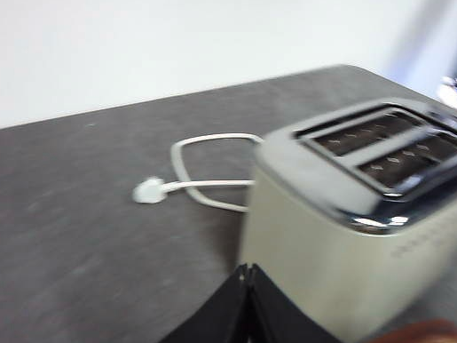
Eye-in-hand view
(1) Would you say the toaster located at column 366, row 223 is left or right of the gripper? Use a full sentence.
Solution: To bring the tool in line with the toaster located at column 366, row 223, nudge it right.
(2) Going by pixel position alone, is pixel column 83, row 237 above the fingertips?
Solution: Yes.
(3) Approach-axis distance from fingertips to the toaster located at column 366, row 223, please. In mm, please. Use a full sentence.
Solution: The gripper's remaining advance to be level with the toaster located at column 366, row 223 is 150 mm.
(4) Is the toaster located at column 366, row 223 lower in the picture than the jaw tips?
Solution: No.
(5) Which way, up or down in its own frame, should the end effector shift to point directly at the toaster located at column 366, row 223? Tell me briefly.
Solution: The gripper should go down.
